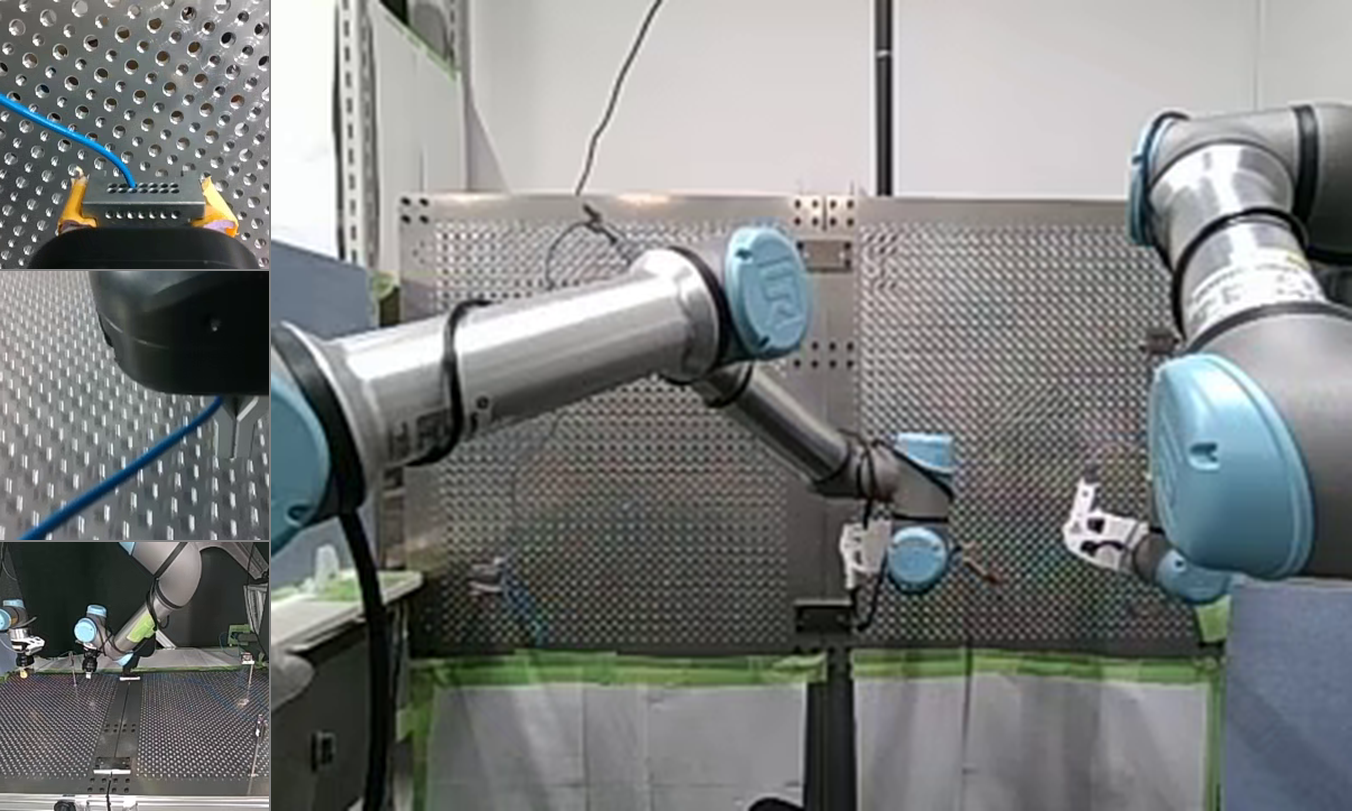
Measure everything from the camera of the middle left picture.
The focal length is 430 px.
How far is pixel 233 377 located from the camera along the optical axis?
8.6cm

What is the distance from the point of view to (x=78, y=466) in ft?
0.766

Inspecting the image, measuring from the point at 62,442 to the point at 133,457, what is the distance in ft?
0.137

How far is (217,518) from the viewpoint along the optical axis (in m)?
0.201

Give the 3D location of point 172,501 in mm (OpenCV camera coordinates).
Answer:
(19, 48, 210)

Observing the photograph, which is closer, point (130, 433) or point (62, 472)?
point (62, 472)

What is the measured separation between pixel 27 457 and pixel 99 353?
0.143 metres

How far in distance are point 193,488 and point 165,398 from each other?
0.095 metres

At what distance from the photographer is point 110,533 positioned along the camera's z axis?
19.2 cm

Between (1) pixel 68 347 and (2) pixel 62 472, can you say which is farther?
(1) pixel 68 347

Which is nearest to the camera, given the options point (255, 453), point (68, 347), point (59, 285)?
point (255, 453)

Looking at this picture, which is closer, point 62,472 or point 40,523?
point 40,523

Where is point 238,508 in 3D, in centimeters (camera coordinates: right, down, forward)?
(5.1, 5.1, 20.7)

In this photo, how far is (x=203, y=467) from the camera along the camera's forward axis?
0.771ft

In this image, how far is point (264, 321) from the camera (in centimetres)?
7.7

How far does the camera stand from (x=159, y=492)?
0.216m

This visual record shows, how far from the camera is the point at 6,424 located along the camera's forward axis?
0.268 m

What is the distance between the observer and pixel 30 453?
0.795 ft

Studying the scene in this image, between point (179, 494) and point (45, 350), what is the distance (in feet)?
0.637

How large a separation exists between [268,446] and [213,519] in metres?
0.076

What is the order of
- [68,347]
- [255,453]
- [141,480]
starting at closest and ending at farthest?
1. [141,480]
2. [255,453]
3. [68,347]

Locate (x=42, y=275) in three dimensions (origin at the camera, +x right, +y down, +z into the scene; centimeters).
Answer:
(-10.8, -15.5, 55.0)
